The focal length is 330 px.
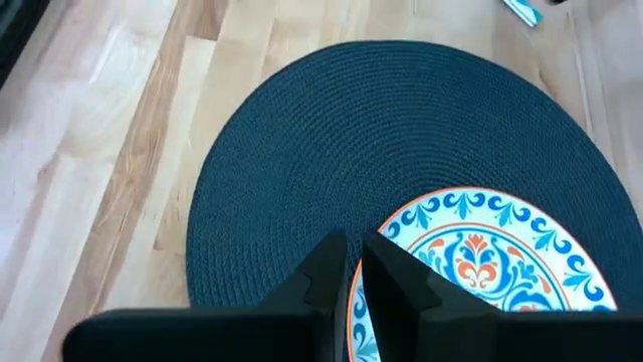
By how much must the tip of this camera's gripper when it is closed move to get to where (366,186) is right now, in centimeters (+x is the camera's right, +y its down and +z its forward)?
(2.4, -1.8, 15.6)

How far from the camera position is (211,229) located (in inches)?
9.49

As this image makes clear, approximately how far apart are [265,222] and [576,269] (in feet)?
0.804

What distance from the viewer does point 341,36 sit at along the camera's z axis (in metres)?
0.319

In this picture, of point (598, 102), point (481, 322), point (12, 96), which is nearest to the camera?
point (481, 322)

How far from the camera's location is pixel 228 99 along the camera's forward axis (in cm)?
28.0

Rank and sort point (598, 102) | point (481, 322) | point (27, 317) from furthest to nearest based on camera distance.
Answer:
1. point (598, 102)
2. point (27, 317)
3. point (481, 322)

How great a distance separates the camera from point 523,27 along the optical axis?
0.356 m

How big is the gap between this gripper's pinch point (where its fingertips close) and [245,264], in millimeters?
148

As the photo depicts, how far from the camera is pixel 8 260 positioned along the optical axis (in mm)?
219

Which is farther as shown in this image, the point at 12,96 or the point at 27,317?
the point at 12,96

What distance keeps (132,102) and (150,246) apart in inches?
4.89

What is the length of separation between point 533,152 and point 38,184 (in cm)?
41.1

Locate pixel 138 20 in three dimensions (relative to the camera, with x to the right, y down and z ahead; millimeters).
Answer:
(-172, -151, 297)

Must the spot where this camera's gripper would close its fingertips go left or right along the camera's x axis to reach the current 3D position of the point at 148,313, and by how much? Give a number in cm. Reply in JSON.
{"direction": "left", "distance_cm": 2.9}

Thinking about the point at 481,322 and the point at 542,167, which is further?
the point at 542,167

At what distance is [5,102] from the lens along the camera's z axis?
25.5 cm

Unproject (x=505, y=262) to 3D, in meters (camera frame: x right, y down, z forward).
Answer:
(0.141, 0.061, 0.251)

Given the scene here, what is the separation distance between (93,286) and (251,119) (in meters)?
0.166

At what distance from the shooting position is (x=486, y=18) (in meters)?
0.353

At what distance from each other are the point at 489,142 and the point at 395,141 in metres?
0.091

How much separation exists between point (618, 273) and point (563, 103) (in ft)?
0.550

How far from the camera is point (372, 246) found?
89mm

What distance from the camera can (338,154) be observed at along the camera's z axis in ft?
0.894

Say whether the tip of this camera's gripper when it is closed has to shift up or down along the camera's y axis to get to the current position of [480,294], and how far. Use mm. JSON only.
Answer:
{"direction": "down", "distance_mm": 62}

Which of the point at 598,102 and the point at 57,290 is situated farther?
the point at 598,102

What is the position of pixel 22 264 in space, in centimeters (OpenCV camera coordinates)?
(-20.5, 5.4, 21.9)
